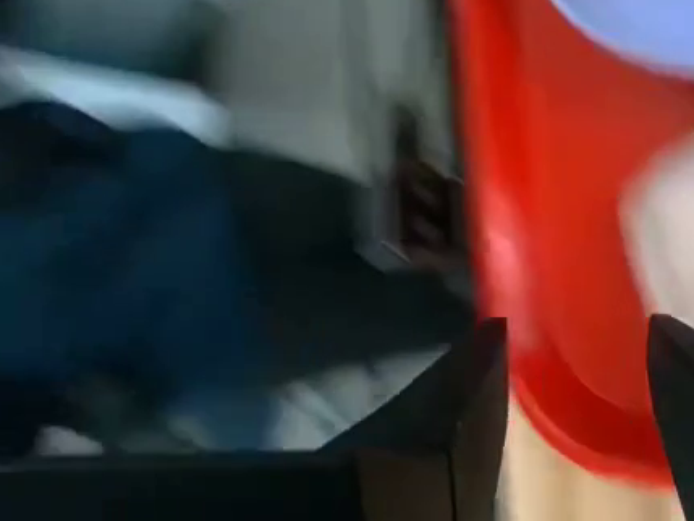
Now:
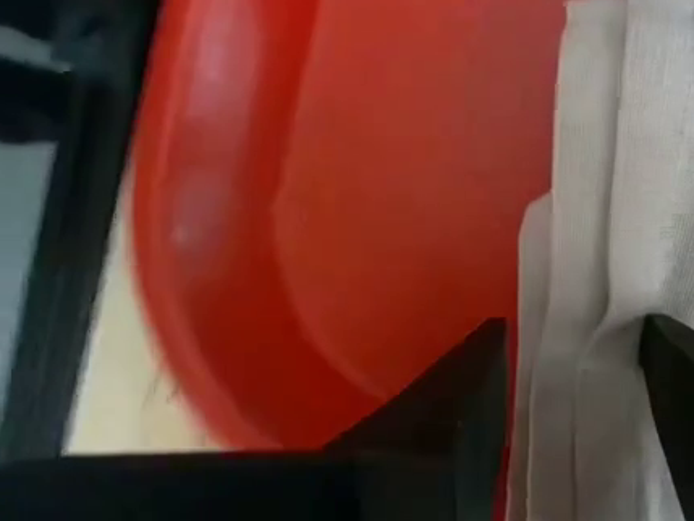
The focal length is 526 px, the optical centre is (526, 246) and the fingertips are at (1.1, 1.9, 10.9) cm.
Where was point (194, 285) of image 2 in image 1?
[531, 378]
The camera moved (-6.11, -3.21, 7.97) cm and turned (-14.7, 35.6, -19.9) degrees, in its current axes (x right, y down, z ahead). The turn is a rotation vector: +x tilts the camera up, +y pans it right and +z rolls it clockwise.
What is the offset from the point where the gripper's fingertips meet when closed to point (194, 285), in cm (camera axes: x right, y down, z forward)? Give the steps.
Match in image 1: (531, 378)
Lens distortion: small
Without the rotation = (531, 378) rotated by (14.7, -35.6, 19.9) degrees = (135, 179)
Shift in y = 179 - 285 = -106 px
Pixels from centre = 179 - 246 = -67 px
Depth = (focal length * move down - pixels from centre * move ahead) / shift = (526 * (-3.21) - (-67) * 7.97) / (-106) = (-1688.46 - (-533.99)) / (-106) = -1154.47 / (-106) = 10.9 cm
Right of the camera = (x - centre x) * depth / focal length = (194 - 526) * 10.9 / 526 = -6.9 cm
Down from the camera = (y - centre y) * depth / focal length = (285 - 246) * 10.9 / 526 = 0.8 cm
Offset = (right, down, depth) - fingertips = (-6.9, 0.8, 10.9) - (1.1, 1.9, 10.9) = (-8.0, -1.1, 0.0) cm
Would the fingertips close on that exact spot? no
